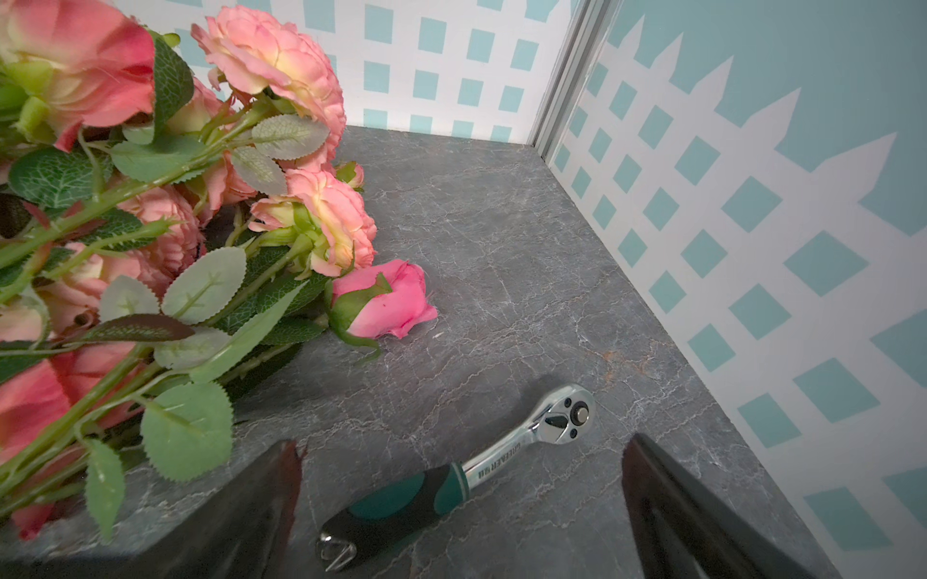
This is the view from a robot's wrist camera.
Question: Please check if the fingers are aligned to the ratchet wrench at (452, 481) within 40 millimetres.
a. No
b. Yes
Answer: a

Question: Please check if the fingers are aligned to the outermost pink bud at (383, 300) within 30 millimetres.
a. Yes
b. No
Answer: b

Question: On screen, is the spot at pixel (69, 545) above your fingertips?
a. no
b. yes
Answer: a

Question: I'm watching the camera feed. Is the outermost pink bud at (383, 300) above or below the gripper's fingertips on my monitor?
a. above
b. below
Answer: a

